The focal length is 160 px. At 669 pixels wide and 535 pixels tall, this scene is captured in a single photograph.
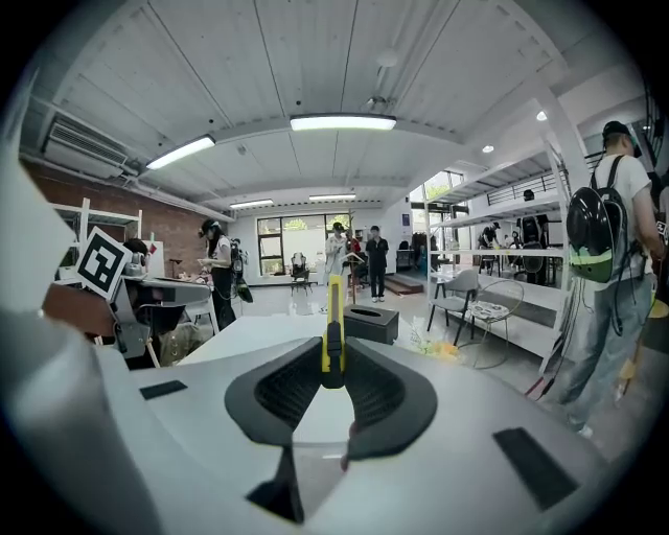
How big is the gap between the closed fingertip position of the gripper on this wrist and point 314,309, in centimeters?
310.1

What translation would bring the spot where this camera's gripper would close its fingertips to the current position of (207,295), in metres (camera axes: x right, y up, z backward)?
(-0.192, 0.007, -0.097)

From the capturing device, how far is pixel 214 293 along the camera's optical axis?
5.281ft

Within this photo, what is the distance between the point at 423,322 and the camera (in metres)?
2.108

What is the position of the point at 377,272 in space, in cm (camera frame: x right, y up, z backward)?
(86.0, -13.7, -323.2)

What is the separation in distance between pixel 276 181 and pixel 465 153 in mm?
3922

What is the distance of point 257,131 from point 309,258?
3934mm

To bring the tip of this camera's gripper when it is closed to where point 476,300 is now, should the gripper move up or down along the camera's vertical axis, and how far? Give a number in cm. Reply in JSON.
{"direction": "down", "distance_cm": 33.0}

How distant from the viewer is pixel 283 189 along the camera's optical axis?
3475 mm

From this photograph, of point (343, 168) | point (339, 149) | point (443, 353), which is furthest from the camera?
point (343, 168)

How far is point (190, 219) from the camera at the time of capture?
350.2cm

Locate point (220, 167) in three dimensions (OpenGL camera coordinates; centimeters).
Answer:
(-225.4, 189.9, -237.1)

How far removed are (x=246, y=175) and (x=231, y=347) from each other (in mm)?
3679

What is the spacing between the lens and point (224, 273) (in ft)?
5.662

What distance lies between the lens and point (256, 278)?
16.954 ft

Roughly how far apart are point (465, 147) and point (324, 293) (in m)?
4.299

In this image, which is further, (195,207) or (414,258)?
(414,258)

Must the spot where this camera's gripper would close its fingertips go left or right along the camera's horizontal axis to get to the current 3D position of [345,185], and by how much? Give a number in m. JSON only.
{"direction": "right", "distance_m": 0.220}

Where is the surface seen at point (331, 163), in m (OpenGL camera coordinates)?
(-0.094, 2.070, -2.887)

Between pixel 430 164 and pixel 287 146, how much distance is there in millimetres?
2767

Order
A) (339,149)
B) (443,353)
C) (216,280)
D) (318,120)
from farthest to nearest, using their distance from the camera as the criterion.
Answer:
(339,149) → (216,280) → (318,120) → (443,353)

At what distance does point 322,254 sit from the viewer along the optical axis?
16.954ft

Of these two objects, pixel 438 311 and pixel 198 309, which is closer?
pixel 198 309

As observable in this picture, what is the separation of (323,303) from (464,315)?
2618 millimetres

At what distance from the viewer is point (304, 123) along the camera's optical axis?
4.453 feet

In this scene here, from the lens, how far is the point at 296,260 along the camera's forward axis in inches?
199.29

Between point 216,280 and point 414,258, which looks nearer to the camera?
point 216,280
